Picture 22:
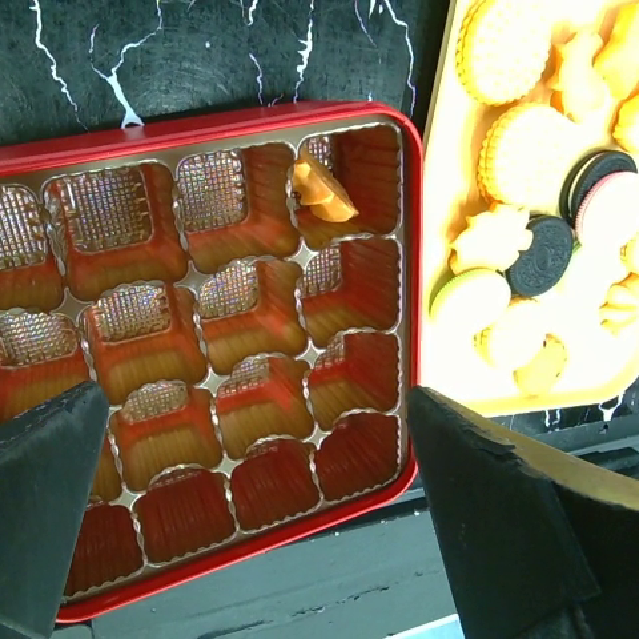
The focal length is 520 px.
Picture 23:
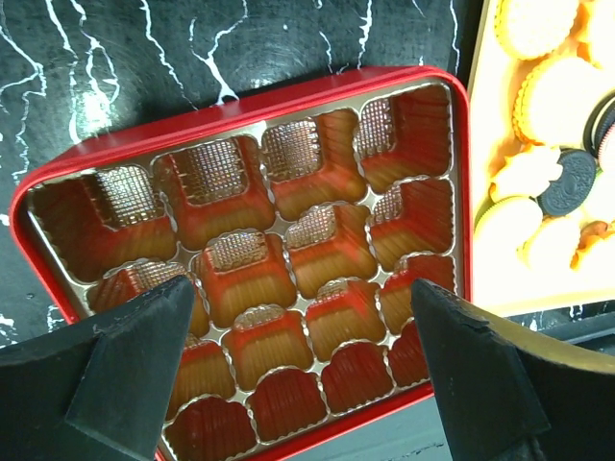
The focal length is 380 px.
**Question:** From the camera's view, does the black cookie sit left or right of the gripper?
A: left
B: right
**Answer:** B

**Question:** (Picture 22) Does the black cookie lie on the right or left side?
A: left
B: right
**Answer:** B

